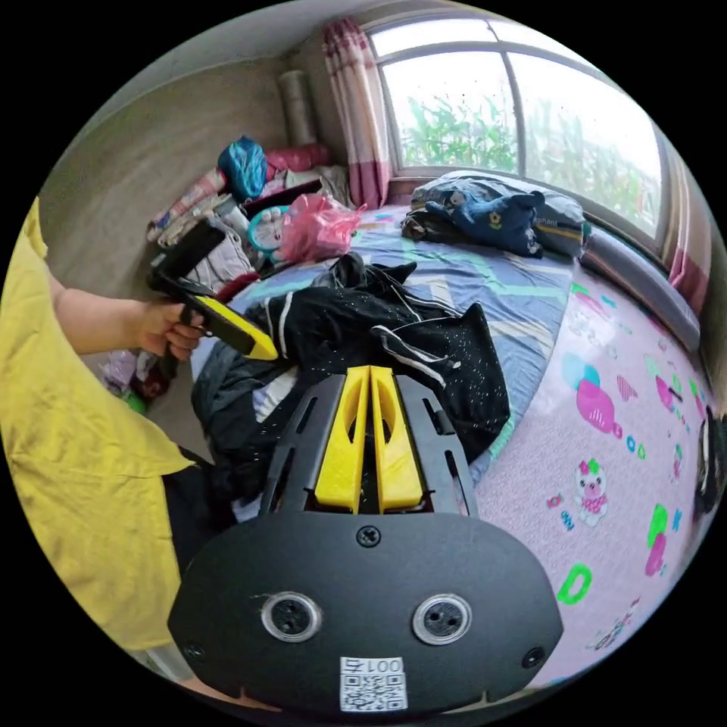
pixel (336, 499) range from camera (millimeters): 58
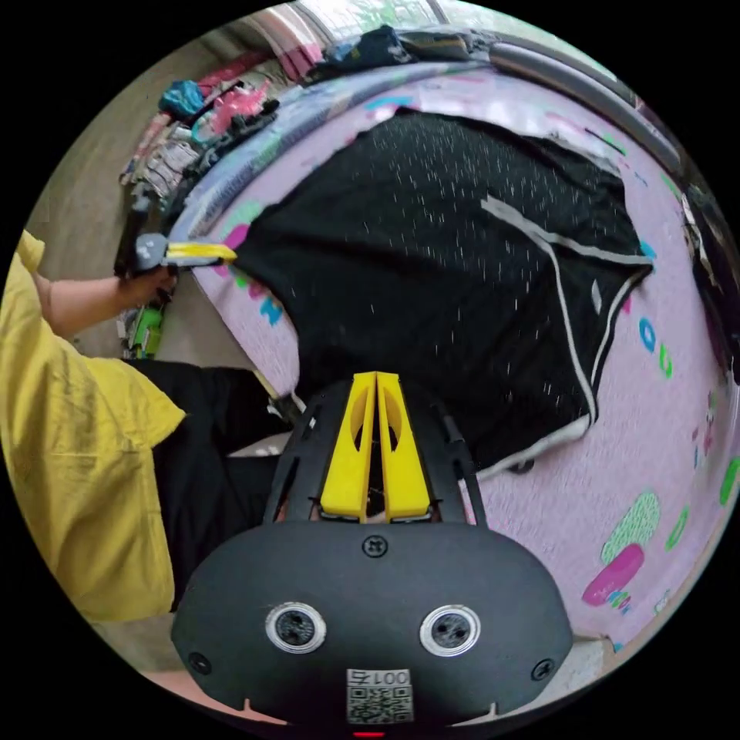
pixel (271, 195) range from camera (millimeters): 320
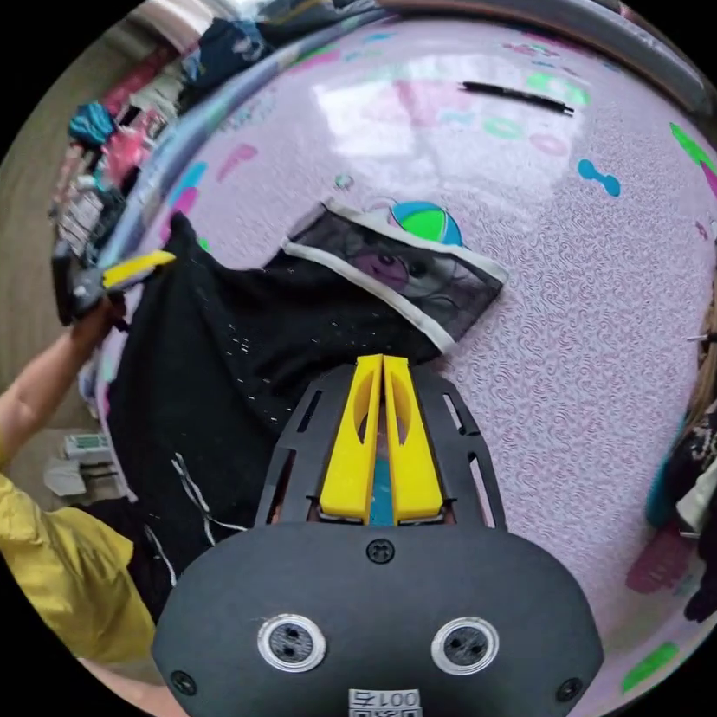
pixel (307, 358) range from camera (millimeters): 191
